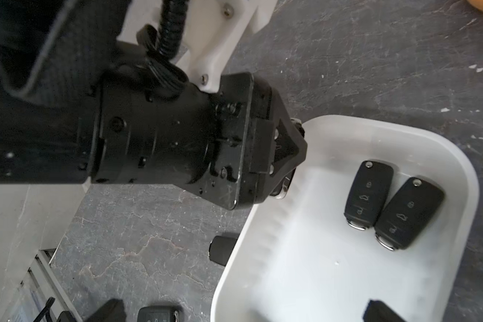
Operator: Cropping away the half of the image with the black car key at x=411, y=208, which half would be kept, left or right?
[a] left
[b] right
Robot: [a] left
Operator: With the camera turning rightward, would whatever is at the centre of the current view leave the shot later or earlier than the black car key at x=411, y=208?
[a] later
[b] earlier
Robot: [b] earlier
